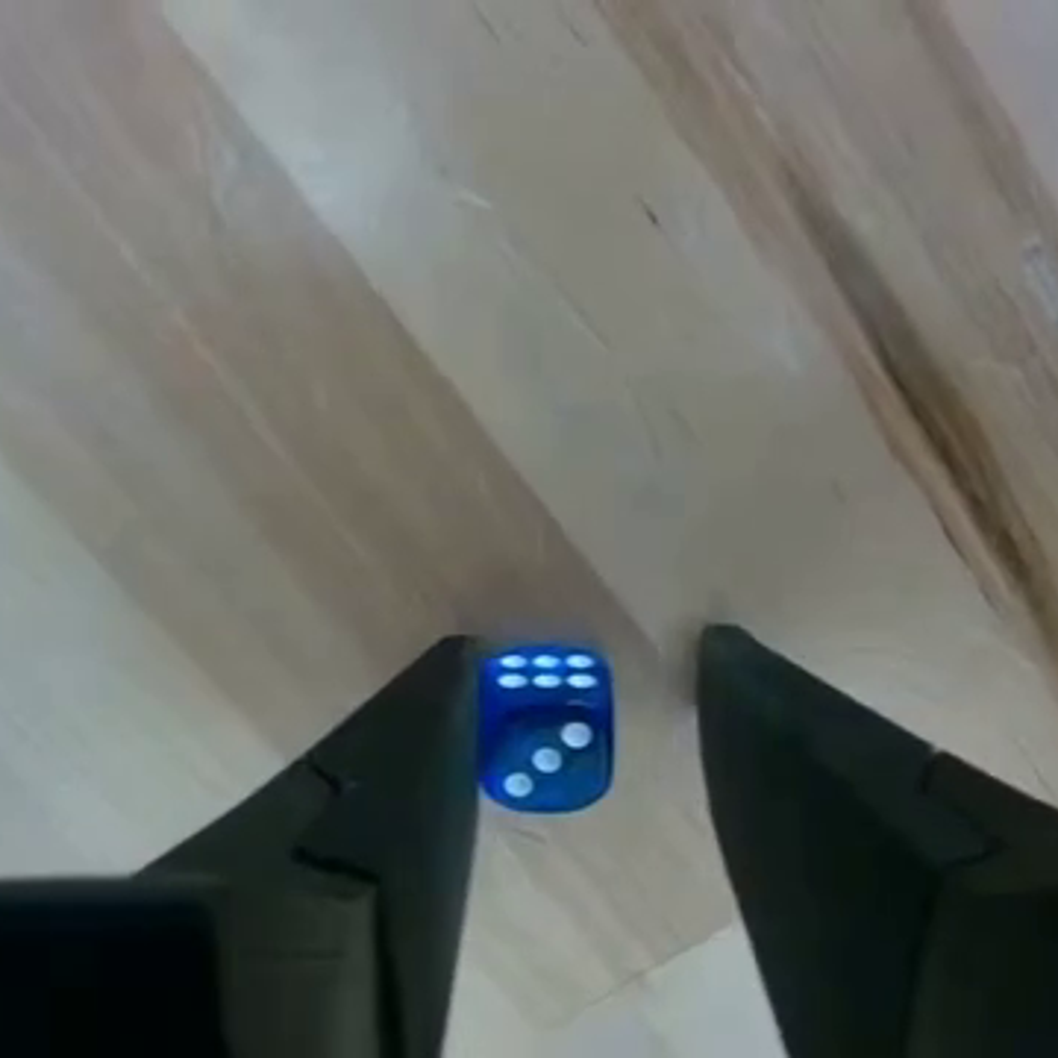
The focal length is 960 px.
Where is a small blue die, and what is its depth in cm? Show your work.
Pixel: (542, 677)
Edge pixels: (546, 645), (546, 812)
Apparent size = 812 - 645 = 167 px
Physical size ≈ 1.8 cm
Depth = focal length × physical size / apparent size = 960 × 1.8 / 167 = 10.3 cm
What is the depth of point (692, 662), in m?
0.108
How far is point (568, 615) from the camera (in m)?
0.106
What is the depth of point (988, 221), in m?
0.093
